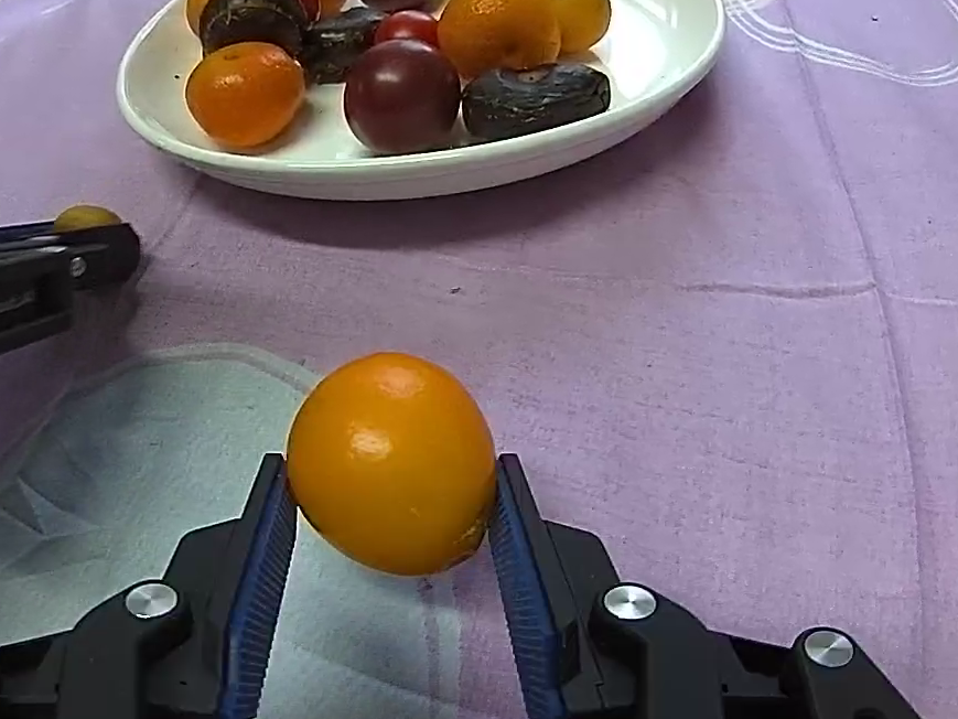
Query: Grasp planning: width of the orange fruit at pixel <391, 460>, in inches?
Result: Roughly 1.4 in.
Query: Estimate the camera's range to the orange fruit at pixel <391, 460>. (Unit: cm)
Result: Roughly 10.5 cm from the viewpoint.
